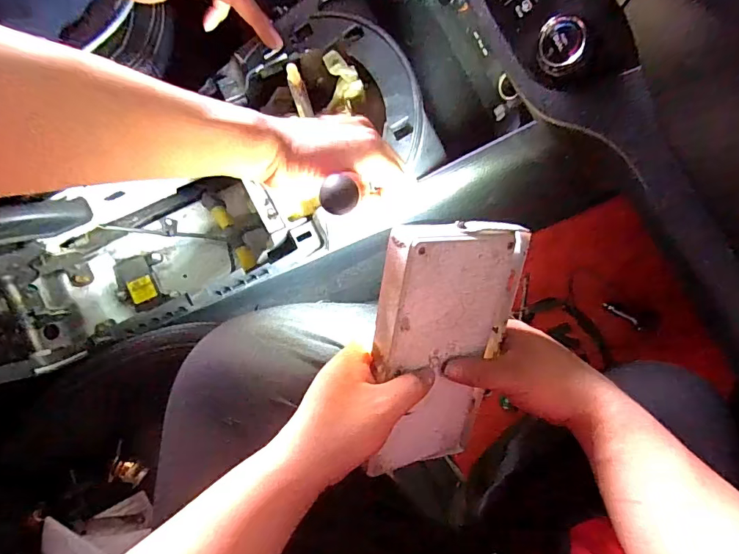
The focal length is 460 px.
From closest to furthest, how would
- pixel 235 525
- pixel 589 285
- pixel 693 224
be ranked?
pixel 235 525 < pixel 693 224 < pixel 589 285

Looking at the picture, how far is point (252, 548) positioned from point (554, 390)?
24.4cm

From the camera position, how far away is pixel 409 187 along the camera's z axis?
46.8cm

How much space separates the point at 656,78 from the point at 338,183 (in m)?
0.206

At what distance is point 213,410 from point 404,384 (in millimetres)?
154

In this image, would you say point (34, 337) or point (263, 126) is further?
point (34, 337)

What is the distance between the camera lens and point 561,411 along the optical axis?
1.170 ft

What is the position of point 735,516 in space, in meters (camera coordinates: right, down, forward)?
(0.248, 0.163, 0.302)

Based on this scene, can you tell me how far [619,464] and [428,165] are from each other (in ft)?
1.012

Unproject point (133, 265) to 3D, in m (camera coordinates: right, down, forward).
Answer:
(-0.378, -0.017, 0.744)

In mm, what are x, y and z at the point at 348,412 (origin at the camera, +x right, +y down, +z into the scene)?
(-14, 92, 307)

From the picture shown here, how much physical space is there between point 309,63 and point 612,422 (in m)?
0.510

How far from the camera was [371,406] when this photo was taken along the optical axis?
30.9cm

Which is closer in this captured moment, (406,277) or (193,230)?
(406,277)

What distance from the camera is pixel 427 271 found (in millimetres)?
317

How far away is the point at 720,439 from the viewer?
1.263ft

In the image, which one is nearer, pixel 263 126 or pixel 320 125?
pixel 263 126

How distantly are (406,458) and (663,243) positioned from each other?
0.262 m

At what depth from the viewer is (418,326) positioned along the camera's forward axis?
33.4 cm

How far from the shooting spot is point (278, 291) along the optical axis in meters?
0.728

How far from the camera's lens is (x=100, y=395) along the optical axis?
510mm

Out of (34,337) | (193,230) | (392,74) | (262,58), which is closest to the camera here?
(392,74)

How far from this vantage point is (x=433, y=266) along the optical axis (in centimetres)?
31.9
